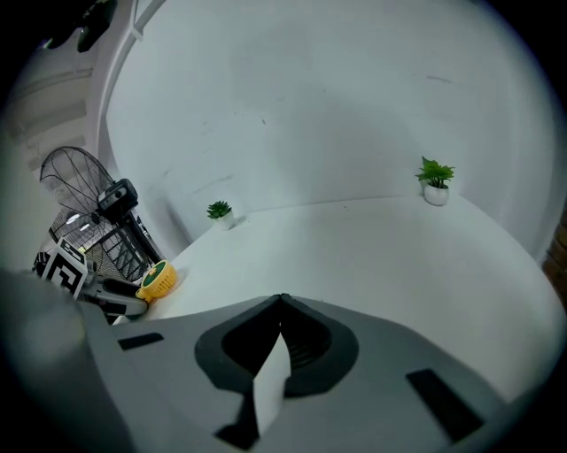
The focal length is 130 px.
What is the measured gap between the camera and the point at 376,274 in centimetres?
14.2

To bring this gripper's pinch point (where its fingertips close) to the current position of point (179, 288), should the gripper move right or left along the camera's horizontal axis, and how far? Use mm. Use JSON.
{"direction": "left", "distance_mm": 194}

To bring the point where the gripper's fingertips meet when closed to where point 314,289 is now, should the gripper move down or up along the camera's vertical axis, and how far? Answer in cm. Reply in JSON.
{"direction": "down", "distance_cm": 2.1}

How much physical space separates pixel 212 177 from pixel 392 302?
1.856 feet

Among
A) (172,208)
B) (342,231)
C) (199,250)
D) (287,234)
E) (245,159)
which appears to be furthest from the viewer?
(172,208)

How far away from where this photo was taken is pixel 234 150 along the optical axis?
0.36 metres

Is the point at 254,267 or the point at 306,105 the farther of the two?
the point at 306,105

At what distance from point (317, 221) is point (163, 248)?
4.869ft

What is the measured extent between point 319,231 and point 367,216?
0.353 ft

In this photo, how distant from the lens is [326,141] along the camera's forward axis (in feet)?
0.91

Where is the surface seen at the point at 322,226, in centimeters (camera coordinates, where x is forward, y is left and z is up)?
(26.3, -8.1, 0.5)

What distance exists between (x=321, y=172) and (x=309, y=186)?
0.05 meters

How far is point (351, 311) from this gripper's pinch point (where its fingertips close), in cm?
9.3

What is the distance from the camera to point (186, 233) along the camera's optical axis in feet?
2.33

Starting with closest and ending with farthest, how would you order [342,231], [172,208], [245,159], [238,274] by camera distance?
[238,274] → [342,231] → [245,159] → [172,208]

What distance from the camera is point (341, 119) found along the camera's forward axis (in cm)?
24.0

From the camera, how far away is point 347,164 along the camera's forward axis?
0.942ft

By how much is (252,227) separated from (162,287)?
243 millimetres

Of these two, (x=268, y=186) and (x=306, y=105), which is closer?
(x=306, y=105)

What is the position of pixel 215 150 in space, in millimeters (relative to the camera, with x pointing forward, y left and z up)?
(378, 221, 260)

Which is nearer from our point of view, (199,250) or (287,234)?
(287,234)

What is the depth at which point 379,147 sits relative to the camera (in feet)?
0.79

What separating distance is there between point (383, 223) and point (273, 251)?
0.696 ft

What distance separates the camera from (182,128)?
36.2 cm

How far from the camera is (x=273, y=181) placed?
0.38 metres

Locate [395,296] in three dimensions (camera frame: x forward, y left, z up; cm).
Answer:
(11.1, -12.2, -7.3)

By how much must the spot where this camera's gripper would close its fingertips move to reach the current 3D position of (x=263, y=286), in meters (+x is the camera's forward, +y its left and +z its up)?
(0.073, 0.020, -0.027)
